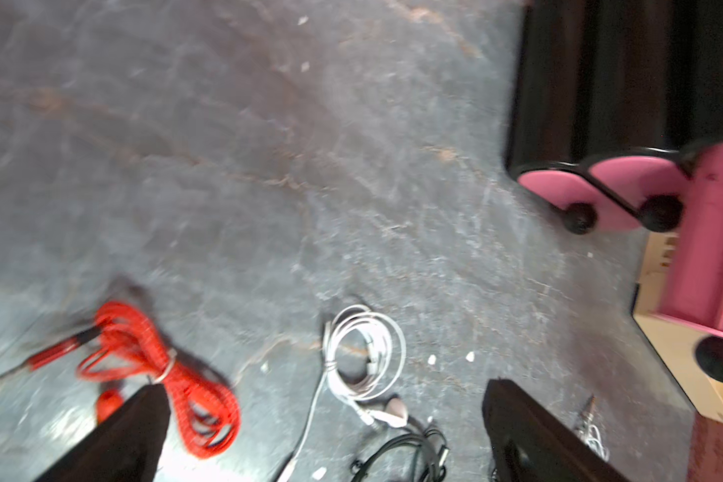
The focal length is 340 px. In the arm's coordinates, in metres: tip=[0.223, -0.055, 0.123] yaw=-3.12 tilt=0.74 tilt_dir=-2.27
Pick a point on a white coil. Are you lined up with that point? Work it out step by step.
White coil: at (375, 357)
Spot straight below the gripper: (225, 313)
Error right in the image ~ 0.103 m
Error up in the image ~ -0.040 m
Image right, in the arm's axes = (cos(yaw), sin(yaw)) = (cos(-3.12), sin(-3.12)) = (-1.000, -0.022)
Image up, in the arm's axes = (-sin(yaw), cos(yaw)) = (0.022, -1.000)
Move = error right * image right + error up * image up = 0.103 * (-1.000, -0.022) + (-0.040) * (0.022, -1.000) = (-0.104, 0.038) m
Target = tip + move = (0.223, -0.055) + (-0.104, 0.038) = (0.119, -0.017) m
Length of the move = sqrt((-0.104)**2 + 0.038**2) = 0.111 m
Lined up (within 0.02 m)? 0.111 >= 0.02, so no
